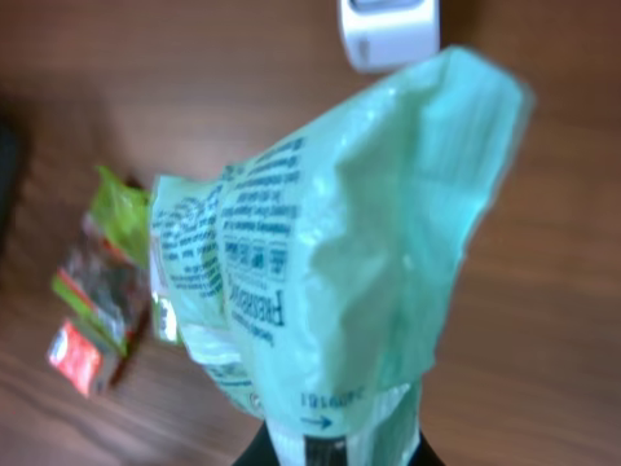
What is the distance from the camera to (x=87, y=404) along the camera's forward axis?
1.573 feet

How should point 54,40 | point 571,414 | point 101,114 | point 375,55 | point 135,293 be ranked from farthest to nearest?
1. point 54,40
2. point 101,114
3. point 135,293
4. point 375,55
5. point 571,414

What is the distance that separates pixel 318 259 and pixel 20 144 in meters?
0.662

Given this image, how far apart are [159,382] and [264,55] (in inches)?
14.80

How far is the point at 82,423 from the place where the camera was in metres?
0.478

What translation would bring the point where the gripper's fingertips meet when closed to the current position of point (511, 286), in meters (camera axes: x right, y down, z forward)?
(0.169, 0.013, 0.260)

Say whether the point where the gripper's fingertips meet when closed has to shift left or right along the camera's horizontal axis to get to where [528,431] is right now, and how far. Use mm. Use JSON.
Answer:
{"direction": "right", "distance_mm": 173}

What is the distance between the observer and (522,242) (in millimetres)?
357

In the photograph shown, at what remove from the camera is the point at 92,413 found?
1.560 feet

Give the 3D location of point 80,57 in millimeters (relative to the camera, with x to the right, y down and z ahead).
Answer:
(-303, -233, 576)

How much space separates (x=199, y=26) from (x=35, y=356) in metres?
0.438

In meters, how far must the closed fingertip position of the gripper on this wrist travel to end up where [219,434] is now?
0.379

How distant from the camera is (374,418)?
0.214ft

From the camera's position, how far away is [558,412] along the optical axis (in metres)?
0.327

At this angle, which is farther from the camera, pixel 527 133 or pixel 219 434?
pixel 219 434

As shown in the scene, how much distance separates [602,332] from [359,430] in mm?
356

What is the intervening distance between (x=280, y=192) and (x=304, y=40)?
45.2 centimetres

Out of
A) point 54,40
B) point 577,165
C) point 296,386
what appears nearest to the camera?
point 296,386

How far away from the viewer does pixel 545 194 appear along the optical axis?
357 mm

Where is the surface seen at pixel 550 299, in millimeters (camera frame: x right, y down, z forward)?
(205, 57, 342)

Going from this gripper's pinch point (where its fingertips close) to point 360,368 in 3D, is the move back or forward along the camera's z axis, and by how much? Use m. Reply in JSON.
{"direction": "back", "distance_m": 0.034}

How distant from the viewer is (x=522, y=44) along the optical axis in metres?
0.386

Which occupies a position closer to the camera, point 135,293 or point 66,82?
point 135,293

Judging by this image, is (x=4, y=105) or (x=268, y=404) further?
(x=4, y=105)

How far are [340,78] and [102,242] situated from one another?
0.313 m

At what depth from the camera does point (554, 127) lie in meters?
0.364

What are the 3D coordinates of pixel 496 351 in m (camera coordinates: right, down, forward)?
(0.160, 0.102, 0.350)
